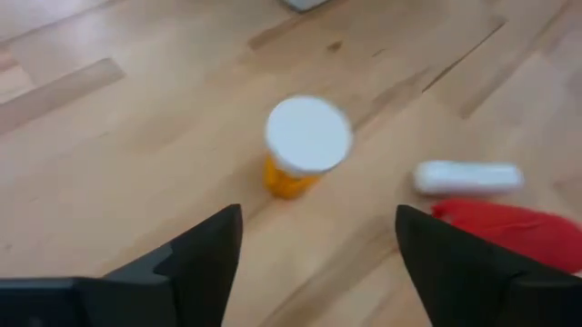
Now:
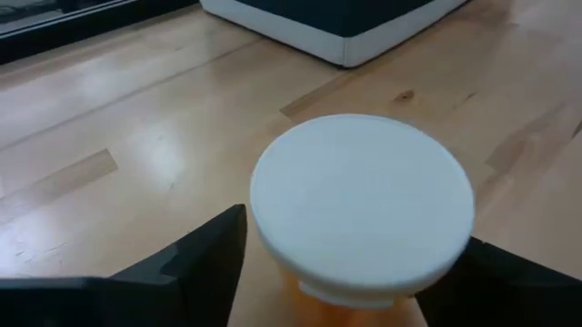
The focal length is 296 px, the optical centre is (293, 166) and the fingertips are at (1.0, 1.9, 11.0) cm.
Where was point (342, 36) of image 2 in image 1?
out of view
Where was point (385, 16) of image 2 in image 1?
out of view
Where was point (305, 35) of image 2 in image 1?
out of view
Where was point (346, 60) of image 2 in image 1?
[298, 3]
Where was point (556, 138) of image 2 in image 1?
[415, 91]
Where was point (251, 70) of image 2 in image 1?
out of view
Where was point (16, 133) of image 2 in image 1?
[19, 26]
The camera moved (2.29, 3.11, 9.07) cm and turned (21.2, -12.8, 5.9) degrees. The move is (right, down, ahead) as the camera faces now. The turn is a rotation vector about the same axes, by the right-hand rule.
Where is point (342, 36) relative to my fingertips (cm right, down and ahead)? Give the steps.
In image 1: out of view, so can't triangulate
Depth ≈ 19.9 cm
Right of the camera = (x - centre x) × depth / focal length = (342 - 293) × 19.9 / 296 = 3.3 cm
Down from the camera = (y - centre y) × depth / focal length = (36 - 166) × 19.9 / 296 = -8.7 cm
Offset = (right, down, depth) - fingertips = (3.3, -8.7, 19.9) - (1.0, 1.9, 11.0) = (2.3, -10.6, 8.9) cm
Is that point where the fingertips would close? no
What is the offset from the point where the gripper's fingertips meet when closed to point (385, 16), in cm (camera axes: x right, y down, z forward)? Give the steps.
In image 1: out of view, so can't triangulate
Depth ≈ 21.0 cm
Right of the camera ≈ 6.6 cm
Down from the camera ≈ -10.8 cm
Offset = (right, down, depth) - fingertips = (6.6, -10.8, 21.0) - (1.0, 1.9, 11.0) = (5.6, -12.7, 10.0) cm
Is that point where the fingertips would close? no
